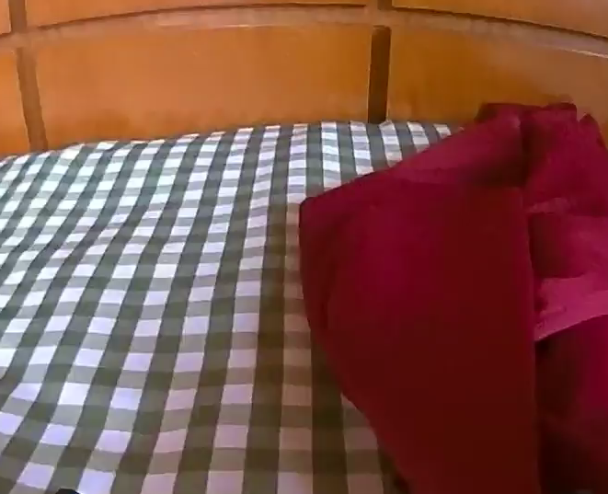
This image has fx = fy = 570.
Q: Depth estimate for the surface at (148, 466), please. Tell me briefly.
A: It's about 9.8 in away.
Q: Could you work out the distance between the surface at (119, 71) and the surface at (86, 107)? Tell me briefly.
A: It's about 2.3 in.
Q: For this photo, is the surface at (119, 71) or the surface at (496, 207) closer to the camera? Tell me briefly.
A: The surface at (496, 207) is closer.
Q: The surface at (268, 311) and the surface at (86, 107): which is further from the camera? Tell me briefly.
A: The surface at (86, 107) sits farther back.
